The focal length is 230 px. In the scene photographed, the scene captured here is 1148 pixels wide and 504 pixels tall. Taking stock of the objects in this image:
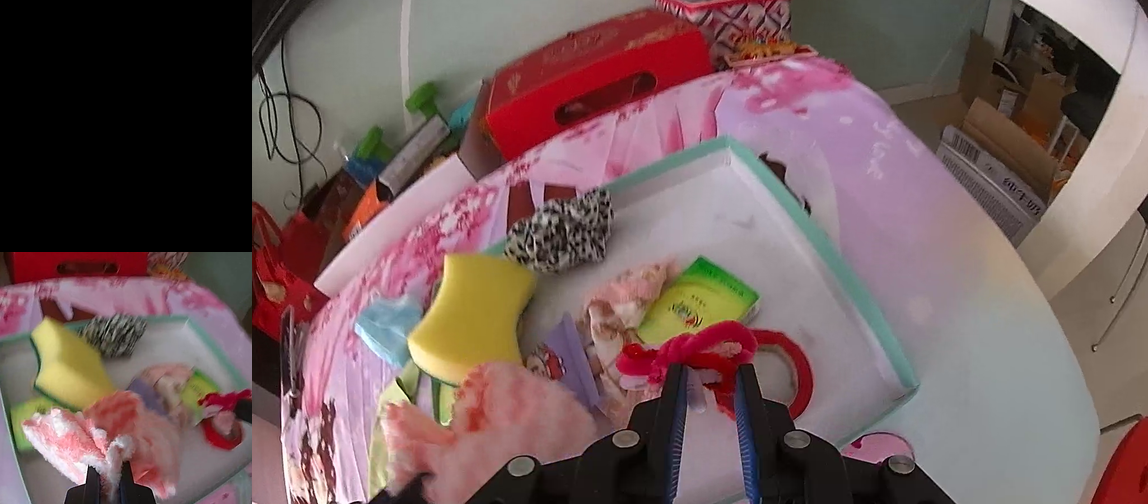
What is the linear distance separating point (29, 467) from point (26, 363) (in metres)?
0.122

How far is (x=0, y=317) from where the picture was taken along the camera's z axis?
11.12 inches

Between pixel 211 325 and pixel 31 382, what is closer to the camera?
pixel 31 382

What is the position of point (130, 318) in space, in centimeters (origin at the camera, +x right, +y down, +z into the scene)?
(0.6, -6.9, 25.9)

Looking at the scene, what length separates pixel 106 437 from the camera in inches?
4.68

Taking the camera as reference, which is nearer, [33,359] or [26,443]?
[26,443]

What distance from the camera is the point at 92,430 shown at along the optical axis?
0.397 ft

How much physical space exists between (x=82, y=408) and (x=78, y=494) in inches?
3.65

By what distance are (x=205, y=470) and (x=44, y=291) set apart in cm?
35.1

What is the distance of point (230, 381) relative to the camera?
12.19 inches

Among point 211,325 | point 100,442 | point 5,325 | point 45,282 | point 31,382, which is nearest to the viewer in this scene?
point 100,442

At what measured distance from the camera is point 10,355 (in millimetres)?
243

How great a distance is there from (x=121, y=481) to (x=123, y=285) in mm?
393

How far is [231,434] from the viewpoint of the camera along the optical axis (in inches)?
9.57

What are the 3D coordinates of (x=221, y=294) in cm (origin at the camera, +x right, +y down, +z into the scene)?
(58.1, -52.2, 123.9)

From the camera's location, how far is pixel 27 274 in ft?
1.300

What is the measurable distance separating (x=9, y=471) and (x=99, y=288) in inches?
13.12

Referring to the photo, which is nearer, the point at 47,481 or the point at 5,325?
the point at 47,481

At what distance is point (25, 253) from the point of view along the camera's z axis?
372 mm

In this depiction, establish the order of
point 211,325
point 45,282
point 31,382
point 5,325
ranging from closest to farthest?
point 31,382, point 5,325, point 45,282, point 211,325

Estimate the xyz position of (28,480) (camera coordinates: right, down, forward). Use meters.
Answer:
(-0.083, 0.086, 0.167)

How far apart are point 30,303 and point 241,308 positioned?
1.566m

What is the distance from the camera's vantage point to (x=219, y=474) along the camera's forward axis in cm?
22.1
